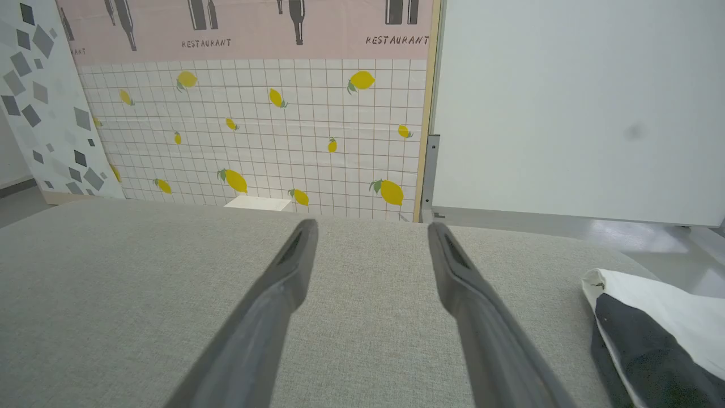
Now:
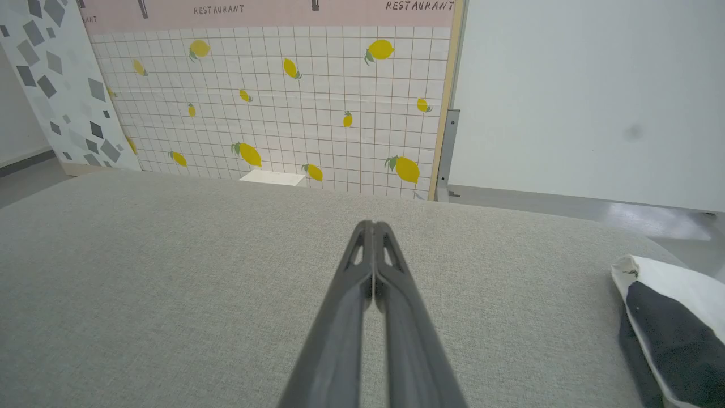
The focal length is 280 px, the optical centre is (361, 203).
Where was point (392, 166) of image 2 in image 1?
[376, 190]
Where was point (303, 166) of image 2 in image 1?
[289, 191]
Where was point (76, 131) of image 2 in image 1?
[59, 160]
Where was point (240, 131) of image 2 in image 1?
[226, 158]
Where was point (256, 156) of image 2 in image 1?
[242, 182]
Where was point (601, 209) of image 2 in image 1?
[583, 227]
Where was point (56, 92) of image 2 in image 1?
[40, 121]
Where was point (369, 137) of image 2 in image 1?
[354, 162]
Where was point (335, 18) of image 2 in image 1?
[318, 51]
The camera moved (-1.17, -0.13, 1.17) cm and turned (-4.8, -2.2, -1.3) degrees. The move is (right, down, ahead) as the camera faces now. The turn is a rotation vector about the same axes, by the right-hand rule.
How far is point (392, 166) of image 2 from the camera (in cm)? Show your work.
Same point in image 1: (376, 190)
Lens distortion: small
With the camera's turn undone = (376, 190) rotated by (4.8, 2.2, 1.3) degrees = (388, 167)
Shift in x = 388 - 392 = -4 px, too small to triangulate
Depth by eye ~ 93.9 cm
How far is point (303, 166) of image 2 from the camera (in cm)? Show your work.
Same point in image 1: (289, 191)
Lens distortion: small
With the camera's turn undone = (289, 191) rotated by (4.8, 2.2, 1.3) degrees = (300, 166)
Shift in x = 300 - 303 = -3 px, too small to triangulate
Depth by eye ~ 102.1 cm
